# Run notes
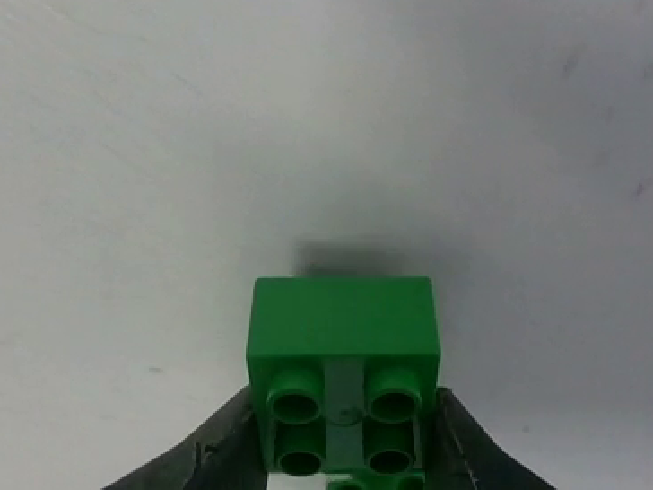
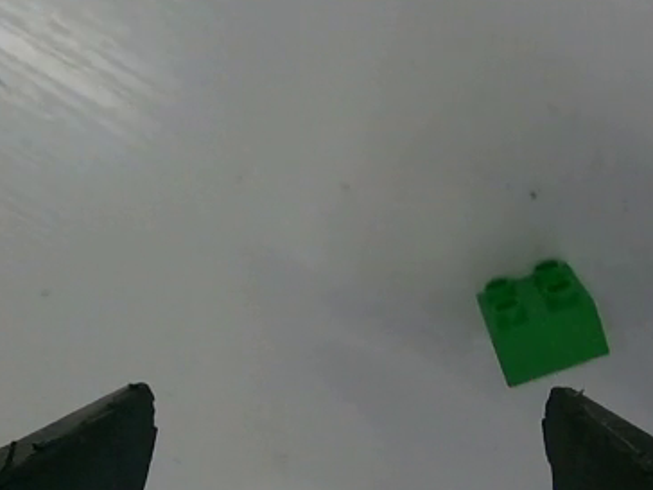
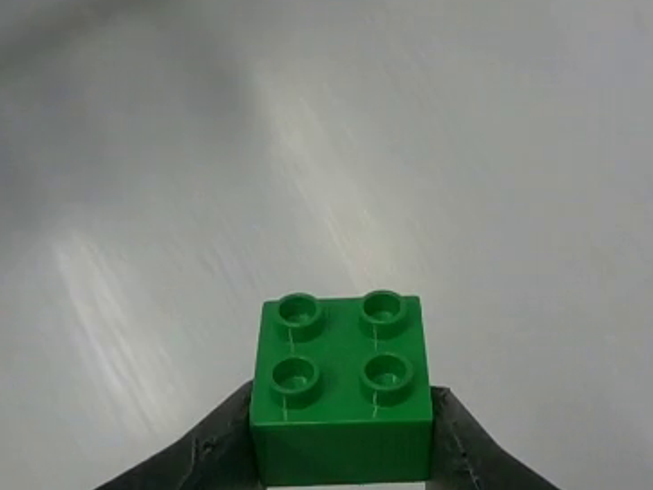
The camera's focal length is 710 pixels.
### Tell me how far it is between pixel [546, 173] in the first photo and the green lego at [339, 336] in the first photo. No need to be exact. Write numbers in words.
Five centimetres.

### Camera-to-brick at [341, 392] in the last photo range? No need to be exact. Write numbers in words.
Thirteen centimetres.

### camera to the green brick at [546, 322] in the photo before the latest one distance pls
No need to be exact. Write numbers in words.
Twenty centimetres.

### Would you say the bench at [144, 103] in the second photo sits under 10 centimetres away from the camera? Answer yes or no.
No.

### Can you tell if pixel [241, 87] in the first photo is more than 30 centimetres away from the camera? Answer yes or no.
No.

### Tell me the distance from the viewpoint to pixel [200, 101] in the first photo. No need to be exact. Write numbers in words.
Twelve centimetres.

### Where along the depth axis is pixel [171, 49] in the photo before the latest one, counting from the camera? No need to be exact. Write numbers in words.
Twenty-one centimetres.

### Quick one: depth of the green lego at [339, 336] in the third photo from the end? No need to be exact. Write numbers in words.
Twelve centimetres.

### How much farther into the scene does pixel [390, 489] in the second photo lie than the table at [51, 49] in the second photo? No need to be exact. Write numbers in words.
Five centimetres.

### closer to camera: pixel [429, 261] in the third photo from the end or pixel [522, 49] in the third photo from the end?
Pixel [522, 49] in the third photo from the end.

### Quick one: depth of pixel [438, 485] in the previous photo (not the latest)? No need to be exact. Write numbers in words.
Twenty-six centimetres.

